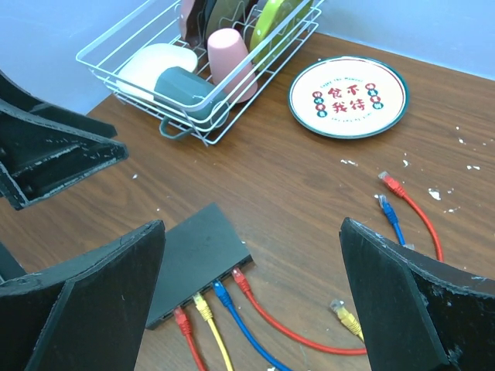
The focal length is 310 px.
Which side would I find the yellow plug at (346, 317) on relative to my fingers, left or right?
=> Right, judging by the image.
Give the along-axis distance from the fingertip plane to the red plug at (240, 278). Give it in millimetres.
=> 80mm in the pointing direction.
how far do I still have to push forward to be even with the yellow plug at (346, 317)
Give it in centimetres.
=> Something like 3.0cm.
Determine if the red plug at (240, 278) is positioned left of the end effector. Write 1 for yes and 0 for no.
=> 1
